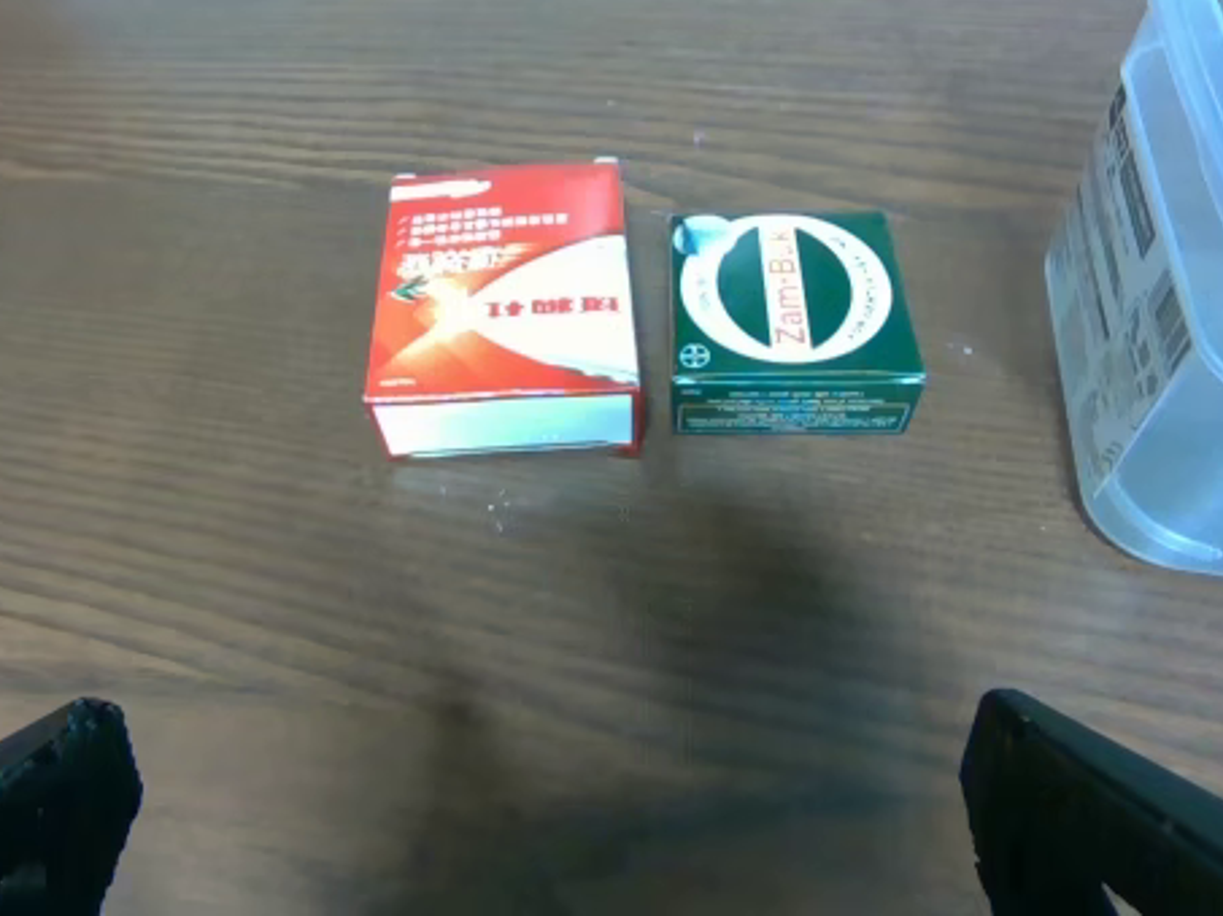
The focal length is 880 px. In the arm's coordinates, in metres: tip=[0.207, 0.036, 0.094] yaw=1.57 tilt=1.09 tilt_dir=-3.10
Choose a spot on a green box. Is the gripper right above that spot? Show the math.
Green box: pixel (795, 339)
Where the gripper would land: (564, 900)
Error right in the picture ≈ 0.064 m
Error up in the picture ≈ 0.125 m
Picture right, in the arm's axes = (cos(yaw), sin(yaw)) = (cos(1.57), sin(1.57)) = (0.001, 1.000)
Picture up, in the arm's axes = (-sin(yaw), cos(yaw)) = (-1.000, 0.001)
Move = error right × picture right + error up × picture up = 0.064 × (0.001, 1.000) + 0.125 × (-1.000, 0.001) = (-0.125, 0.064) m
New position = tip + move = (0.207, 0.036) + (-0.125, 0.064) = (0.082, 0.100) m
Distance to move = √((-0.125)² + 0.064²) = 0.140 m
Lined up (within 0.02 m)? 0.140 ≥ 0.02, so no
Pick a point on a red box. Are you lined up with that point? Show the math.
Red box: pixel (506, 374)
Where the gripper would land: (564, 900)
Error right in the picture ≈ -0.011 m
Error up in the picture ≈ 0.117 m
Picture right, in the arm's axes = (cos(yaw), sin(yaw)) = (cos(1.57), sin(1.57)) = (0.001, 1.000)
Picture up, in the arm's axes = (-sin(yaw), cos(yaw)) = (-1.000, 0.001)
Move = error right × picture right + error up × picture up = -0.011 × (0.001, 1.000) + 0.117 × (-1.000, 0.001) = (-0.117, -0.011) m
New position = tip + move = (0.207, 0.036) + (-0.117, -0.011) = (0.090, 0.025) m
Distance to move = √((-0.117)² + (-0.011)²) = 0.118 m
Lined up (within 0.02 m)? 0.118 ≥ 0.02, so no
